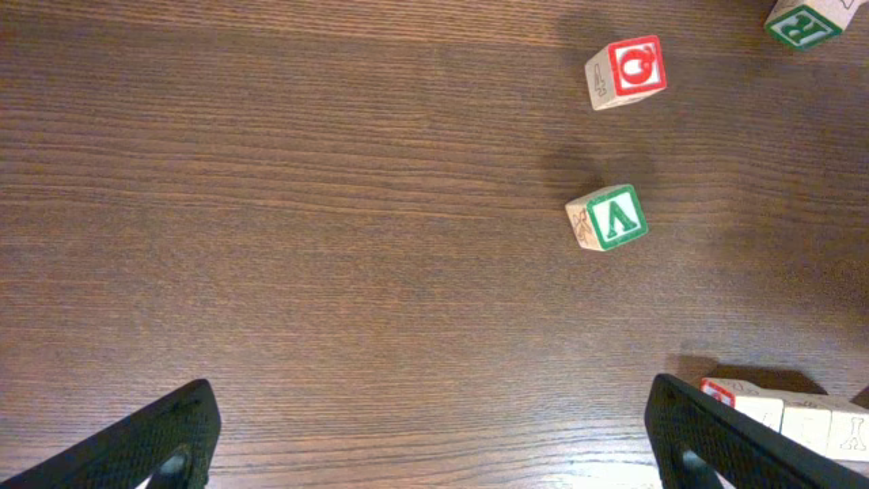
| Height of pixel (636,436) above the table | 0.0 centimeters. |
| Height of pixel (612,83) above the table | 2.9 centimeters. |
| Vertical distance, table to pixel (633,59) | 3.2 centimeters. |
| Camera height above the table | 26.9 centimeters. |
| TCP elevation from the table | 17.5 centimeters. |
